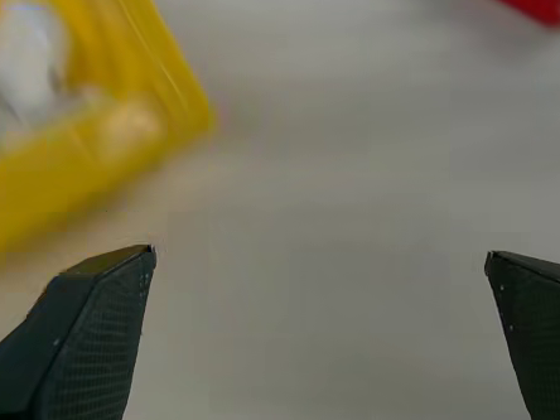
lens-to-pixel (150, 82) distance ... 0.185 meters
far object pixel (13, 338) vs pixel (52, 81) ... pixel (52, 81)
camera range to pixel (93, 370) ... 0.069 meters
depth of pixel (120, 367) ... 0.079 meters
